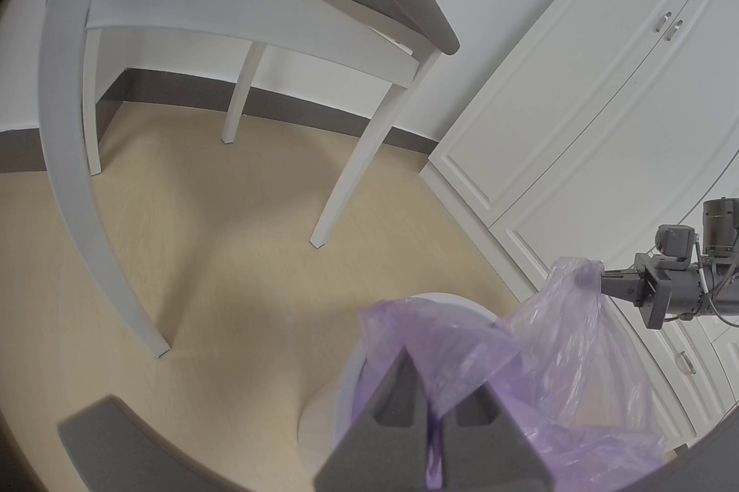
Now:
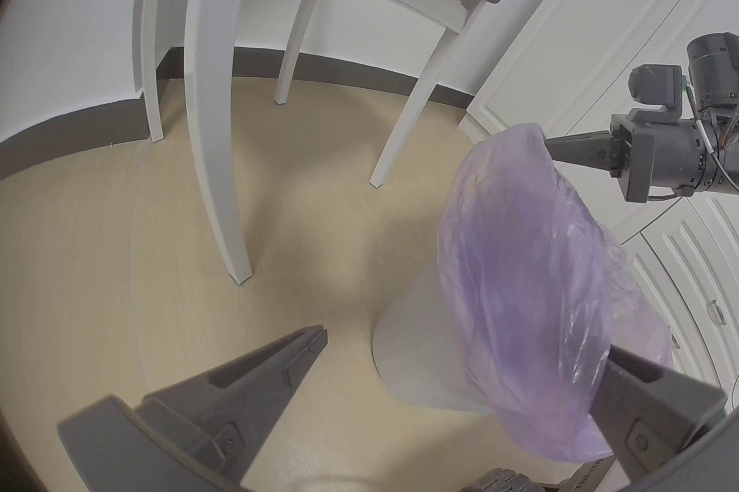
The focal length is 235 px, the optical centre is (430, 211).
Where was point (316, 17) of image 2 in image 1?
[276, 51]
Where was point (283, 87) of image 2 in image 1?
[231, 124]
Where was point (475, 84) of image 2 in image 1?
[438, 130]
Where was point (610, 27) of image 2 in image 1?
[578, 79]
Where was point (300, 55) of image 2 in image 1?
[252, 90]
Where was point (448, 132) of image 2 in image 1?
[407, 179]
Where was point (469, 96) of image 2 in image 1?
[432, 142]
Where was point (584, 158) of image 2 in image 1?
moved
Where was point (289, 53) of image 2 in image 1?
[240, 88]
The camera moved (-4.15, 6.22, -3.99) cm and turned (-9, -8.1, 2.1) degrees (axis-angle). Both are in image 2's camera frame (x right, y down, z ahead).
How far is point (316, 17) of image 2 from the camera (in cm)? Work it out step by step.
In image 1: (276, 51)
Lens distortion: too large to triangulate
Estimated depth ~ 52.4 cm
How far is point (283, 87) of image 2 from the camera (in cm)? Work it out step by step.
In image 1: (231, 124)
Lens distortion: too large to triangulate
Estimated depth ~ 49.9 cm
